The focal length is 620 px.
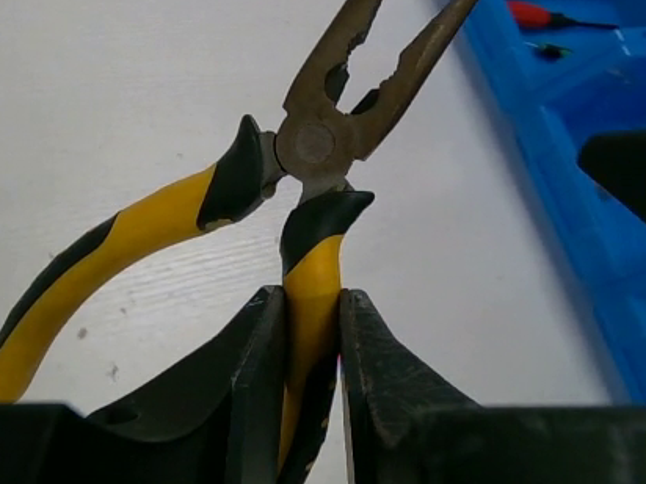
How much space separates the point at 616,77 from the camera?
0.452 m

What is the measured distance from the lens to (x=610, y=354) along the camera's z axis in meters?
0.462

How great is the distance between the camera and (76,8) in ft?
1.312

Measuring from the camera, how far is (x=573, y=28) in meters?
0.575

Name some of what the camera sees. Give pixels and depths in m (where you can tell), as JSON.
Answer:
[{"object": "blue bin", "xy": [566, 169]}, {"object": "red-handled screwdriver", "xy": [543, 16], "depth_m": 0.545}]

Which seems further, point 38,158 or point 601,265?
point 601,265

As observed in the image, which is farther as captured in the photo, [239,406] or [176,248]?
[176,248]

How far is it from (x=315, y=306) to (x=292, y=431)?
2.8 cm

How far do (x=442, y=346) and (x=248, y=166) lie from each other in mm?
305

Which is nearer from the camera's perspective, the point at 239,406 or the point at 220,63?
the point at 239,406

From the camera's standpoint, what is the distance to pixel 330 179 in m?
0.140

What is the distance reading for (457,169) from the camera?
1.546ft

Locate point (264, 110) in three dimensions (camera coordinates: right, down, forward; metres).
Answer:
(-0.041, -0.092, 0.427)

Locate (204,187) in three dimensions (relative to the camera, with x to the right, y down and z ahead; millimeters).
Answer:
(-27, -12, 139)

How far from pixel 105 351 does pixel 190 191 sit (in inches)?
8.93

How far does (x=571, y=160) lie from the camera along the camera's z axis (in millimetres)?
445

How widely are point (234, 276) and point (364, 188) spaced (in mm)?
117

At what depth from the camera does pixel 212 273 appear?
0.373 m
